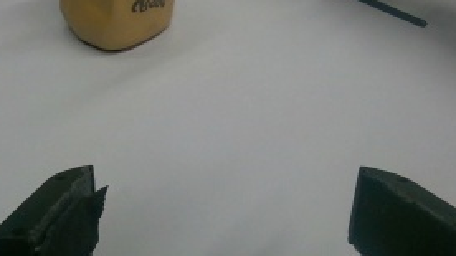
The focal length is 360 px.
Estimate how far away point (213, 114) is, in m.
0.233
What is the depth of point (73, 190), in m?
0.084
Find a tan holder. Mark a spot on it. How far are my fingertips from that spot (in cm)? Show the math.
Where the fingertips would meet: at (224, 189), depth ≈ 11.4 cm
Tan holder: at (118, 5), depth ≈ 23.2 cm
Ahead = object depth − fingertip depth = 23.2 − 11.4 = 11.8 cm
Right of the fingertips ≈ -5.8 cm
Down from the fingertips ≈ -11.1 cm
Straight-line distance = √(ahead² + right² + down²) = √(11.8² + (-5.8)² + (-11.1)²) = 17.2 cm
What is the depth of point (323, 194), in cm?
20.3
